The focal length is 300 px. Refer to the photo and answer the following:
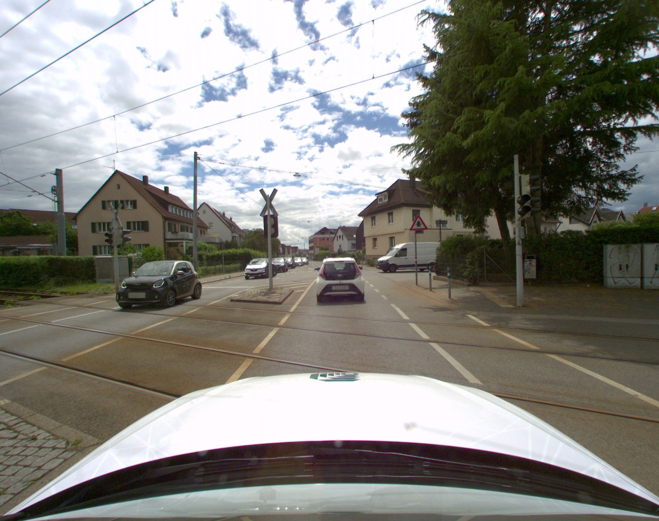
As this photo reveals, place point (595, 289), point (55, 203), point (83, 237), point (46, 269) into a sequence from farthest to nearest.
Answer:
point (83, 237) → point (55, 203) → point (46, 269) → point (595, 289)

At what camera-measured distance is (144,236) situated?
1483 inches

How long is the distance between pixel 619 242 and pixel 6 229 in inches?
2813

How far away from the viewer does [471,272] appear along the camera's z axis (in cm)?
1181

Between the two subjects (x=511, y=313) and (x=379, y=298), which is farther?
(x=379, y=298)

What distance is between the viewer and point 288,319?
24.8 ft

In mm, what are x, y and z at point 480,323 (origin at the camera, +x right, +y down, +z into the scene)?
(3357, 1371, 6628)

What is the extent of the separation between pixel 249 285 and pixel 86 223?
109 feet

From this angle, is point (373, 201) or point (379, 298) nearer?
point (379, 298)

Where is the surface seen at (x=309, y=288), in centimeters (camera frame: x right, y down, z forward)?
(-90, 129, 1380)

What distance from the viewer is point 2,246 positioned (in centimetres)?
3660

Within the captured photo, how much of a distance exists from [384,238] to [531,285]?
2672 cm

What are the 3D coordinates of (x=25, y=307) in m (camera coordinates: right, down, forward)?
(-10.64, 1.62, 10.50)

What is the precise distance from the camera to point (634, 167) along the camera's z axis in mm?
9924

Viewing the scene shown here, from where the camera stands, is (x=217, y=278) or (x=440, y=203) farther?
(x=217, y=278)

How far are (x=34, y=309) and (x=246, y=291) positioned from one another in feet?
23.3

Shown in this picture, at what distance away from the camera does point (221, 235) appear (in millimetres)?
64546

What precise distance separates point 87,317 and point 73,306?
342cm

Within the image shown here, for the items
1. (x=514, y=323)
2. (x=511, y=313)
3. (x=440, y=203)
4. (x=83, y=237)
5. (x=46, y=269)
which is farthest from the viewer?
(x=83, y=237)

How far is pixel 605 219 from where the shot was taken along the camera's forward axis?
5035 centimetres

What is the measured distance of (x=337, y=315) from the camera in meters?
7.96

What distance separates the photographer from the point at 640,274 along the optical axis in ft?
30.3

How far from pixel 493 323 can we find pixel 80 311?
38.4 feet
